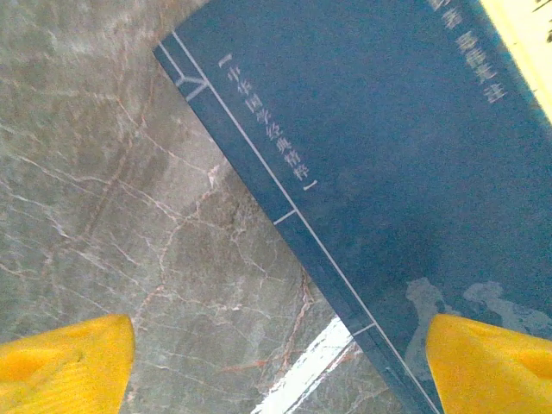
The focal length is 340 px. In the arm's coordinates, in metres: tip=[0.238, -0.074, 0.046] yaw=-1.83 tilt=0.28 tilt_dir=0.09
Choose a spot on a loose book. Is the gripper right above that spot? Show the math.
Loose book: at (388, 164)
Going straight down, the gripper lands at: (289, 282)
Gap right in the picture ≈ 0.032 m
Gap up in the picture ≈ 0.045 m
Picture right, in the arm's axes = (cos(yaw), sin(yaw)) = (cos(-1.83), sin(-1.83)) = (-0.256, -0.967)
Picture up, in the arm's axes = (-sin(yaw), cos(yaw)) = (0.967, -0.256)
Move = gap right × picture right + gap up × picture up = 0.032 × (-0.256, -0.967) + 0.045 × (0.967, -0.256) = (0.035, -0.042) m
Goal = tip + move = (0.238, -0.074) + (0.035, -0.042) = (0.273, -0.116) m
Distance to move = √(0.035² + (-0.042)²) = 0.055 m
Lined up (within 0.02 m)? 0.055 ≥ 0.02, so no
